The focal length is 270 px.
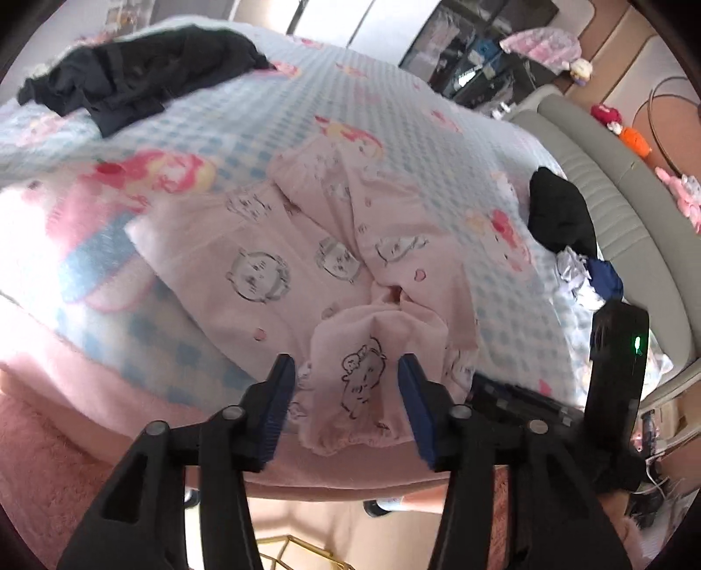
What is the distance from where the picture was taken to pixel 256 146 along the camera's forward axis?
0.854ft

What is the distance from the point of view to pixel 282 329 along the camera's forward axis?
168mm

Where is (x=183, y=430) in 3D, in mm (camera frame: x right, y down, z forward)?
(-51, 45, 67)

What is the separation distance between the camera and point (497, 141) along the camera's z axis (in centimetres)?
75.9

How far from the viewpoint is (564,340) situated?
12.72 inches

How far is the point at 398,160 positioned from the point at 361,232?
26.4 cm

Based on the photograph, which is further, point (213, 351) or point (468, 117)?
point (468, 117)

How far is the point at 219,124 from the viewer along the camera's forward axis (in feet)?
0.88

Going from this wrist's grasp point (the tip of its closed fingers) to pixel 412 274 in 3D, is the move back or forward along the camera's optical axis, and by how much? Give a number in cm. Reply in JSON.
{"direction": "forward", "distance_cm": 6.3}

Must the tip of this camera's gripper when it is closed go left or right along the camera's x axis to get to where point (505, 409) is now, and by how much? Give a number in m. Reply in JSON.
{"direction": "right", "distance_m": 0.091}

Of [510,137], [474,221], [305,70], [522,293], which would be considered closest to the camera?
[522,293]

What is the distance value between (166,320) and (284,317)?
7.6 centimetres

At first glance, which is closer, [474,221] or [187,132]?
[187,132]

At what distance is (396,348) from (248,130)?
30.5cm

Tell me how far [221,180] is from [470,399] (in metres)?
0.27

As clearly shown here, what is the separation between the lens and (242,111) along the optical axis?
31.8 cm

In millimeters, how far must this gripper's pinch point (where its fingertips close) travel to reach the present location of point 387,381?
28

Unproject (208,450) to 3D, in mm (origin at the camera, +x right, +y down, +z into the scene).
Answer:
(-36, 43, 57)

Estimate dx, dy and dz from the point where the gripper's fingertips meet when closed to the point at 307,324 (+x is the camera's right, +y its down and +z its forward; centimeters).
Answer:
(-2.3, -1.3, 4.6)

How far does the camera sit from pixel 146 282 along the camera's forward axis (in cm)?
12.4

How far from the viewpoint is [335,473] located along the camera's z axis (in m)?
0.14

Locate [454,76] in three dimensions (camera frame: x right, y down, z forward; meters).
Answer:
(0.845, -1.629, 1.444)

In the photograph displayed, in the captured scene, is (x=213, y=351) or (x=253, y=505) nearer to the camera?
(x=213, y=351)

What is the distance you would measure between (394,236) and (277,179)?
0.403 ft

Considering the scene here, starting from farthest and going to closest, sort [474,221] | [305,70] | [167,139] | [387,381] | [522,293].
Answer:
1. [305,70]
2. [474,221]
3. [522,293]
4. [167,139]
5. [387,381]

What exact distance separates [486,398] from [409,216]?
15.8cm

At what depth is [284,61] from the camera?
53.7cm
